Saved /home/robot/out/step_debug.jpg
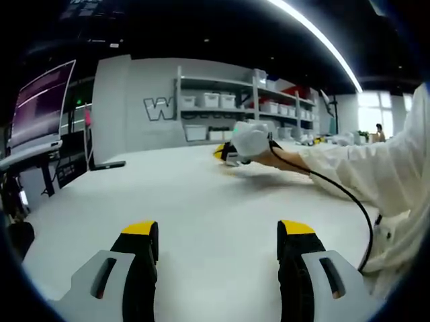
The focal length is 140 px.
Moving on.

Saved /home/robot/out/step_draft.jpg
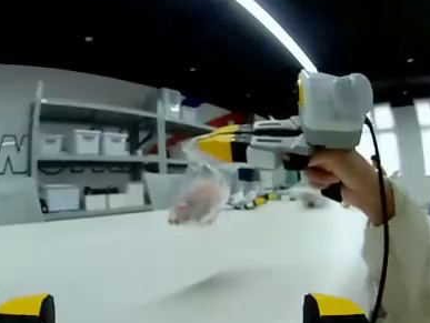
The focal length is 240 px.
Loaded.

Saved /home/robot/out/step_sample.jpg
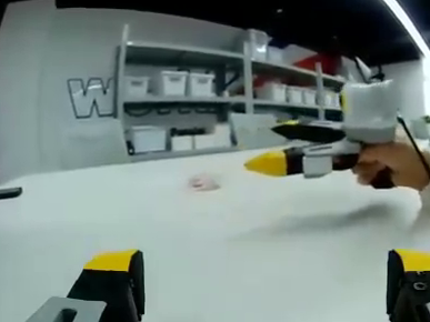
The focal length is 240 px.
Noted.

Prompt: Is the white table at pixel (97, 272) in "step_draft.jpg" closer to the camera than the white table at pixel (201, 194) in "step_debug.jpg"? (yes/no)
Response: no

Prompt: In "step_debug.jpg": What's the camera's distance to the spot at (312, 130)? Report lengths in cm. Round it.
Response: 354

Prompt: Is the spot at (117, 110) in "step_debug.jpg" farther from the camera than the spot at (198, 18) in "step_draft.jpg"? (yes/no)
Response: no

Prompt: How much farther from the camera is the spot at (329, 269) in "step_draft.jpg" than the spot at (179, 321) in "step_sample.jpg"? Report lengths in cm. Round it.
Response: 17

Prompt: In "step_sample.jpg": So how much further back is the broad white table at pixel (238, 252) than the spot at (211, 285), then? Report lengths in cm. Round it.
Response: 5

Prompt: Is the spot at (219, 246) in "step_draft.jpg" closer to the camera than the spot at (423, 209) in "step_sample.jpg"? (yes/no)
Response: no

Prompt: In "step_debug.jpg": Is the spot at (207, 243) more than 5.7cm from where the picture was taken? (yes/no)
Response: yes

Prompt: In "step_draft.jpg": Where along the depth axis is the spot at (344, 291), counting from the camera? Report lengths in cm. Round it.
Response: 22

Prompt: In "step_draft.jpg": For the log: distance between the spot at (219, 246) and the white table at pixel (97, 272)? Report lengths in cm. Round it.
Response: 27

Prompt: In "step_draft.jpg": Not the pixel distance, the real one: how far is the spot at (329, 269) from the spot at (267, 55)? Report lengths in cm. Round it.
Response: 348

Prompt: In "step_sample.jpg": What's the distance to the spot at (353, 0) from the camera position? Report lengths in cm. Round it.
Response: 235

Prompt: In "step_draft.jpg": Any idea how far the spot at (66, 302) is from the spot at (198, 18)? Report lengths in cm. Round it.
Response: 298

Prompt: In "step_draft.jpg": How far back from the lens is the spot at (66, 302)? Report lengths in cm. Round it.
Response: 19

